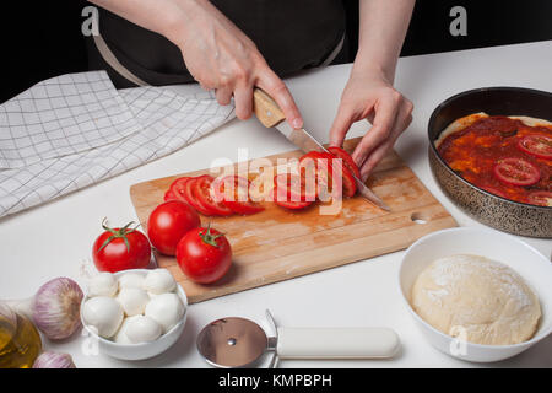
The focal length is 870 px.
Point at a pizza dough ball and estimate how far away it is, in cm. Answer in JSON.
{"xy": [476, 301], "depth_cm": 86.3}
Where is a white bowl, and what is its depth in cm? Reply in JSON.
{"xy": [141, 346], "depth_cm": 83.4}
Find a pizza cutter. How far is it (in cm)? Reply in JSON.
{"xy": [290, 343], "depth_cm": 86.2}
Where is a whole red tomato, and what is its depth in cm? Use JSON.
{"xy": [120, 249], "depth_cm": 93.1}
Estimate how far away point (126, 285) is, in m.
0.867
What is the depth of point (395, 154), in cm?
117.6
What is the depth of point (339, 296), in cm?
95.9
